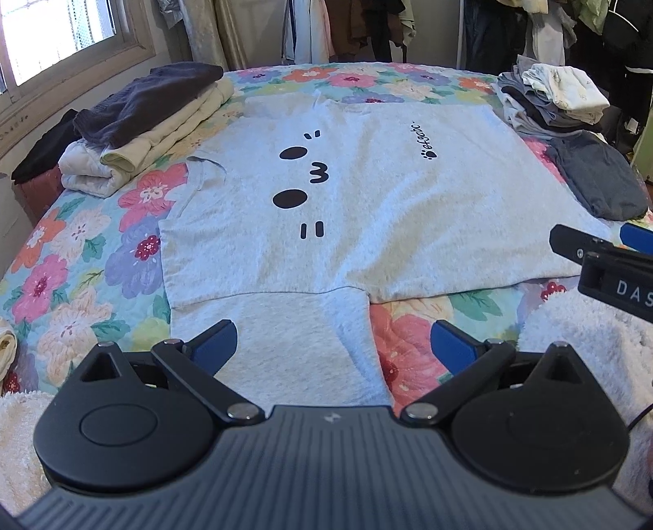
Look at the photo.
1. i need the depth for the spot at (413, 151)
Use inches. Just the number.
20
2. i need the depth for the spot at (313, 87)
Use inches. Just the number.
30
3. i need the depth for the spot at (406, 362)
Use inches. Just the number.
11
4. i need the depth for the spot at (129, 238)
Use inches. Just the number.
16
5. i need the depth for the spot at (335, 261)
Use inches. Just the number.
14
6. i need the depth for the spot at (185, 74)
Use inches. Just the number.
24
